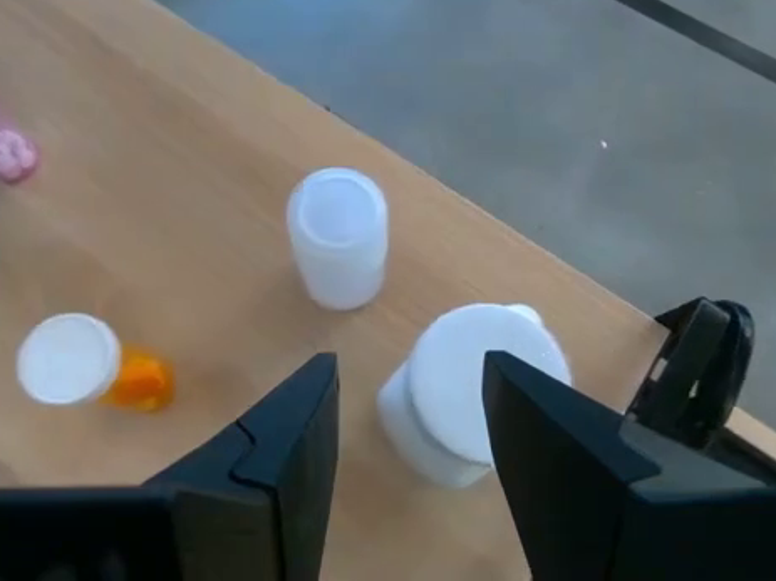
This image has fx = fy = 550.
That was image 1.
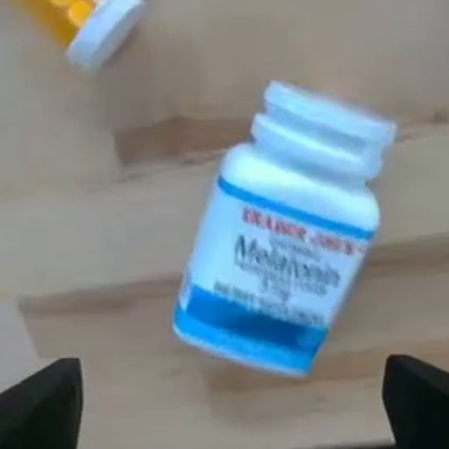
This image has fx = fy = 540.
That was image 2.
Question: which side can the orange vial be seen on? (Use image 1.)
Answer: Left

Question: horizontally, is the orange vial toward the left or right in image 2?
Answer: Left

